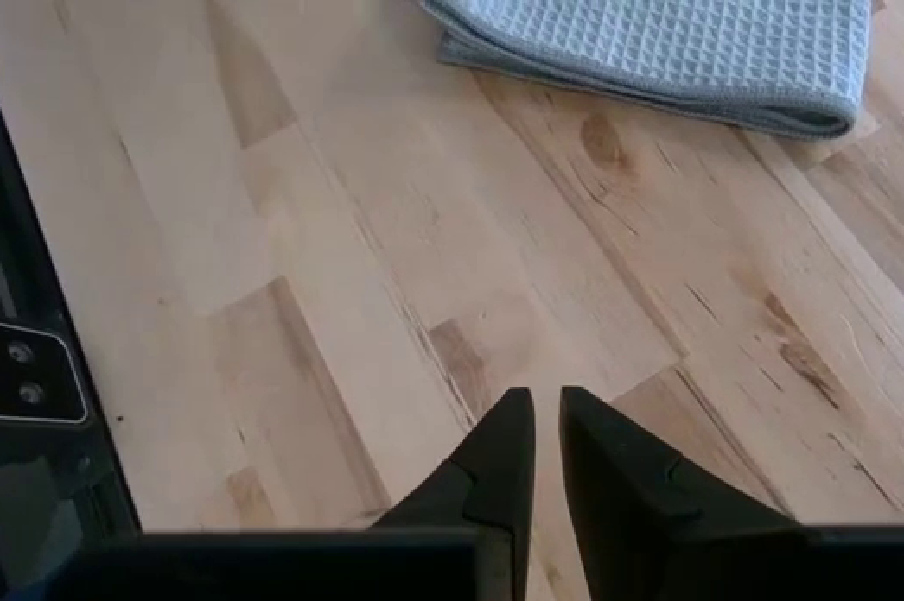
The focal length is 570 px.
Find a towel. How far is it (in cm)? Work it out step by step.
Pixel: (752, 63)
Edge pixels: (490, 69), (865, 69)
Apparent span = 865 - 490 = 375 px
True span ≈ 16.3 cm
Distance = focal length × true span / apparent span = 570 × 16.3 / 375 = 24.8 cm
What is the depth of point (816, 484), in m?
0.207
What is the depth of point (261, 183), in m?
0.266
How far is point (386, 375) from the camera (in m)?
0.233
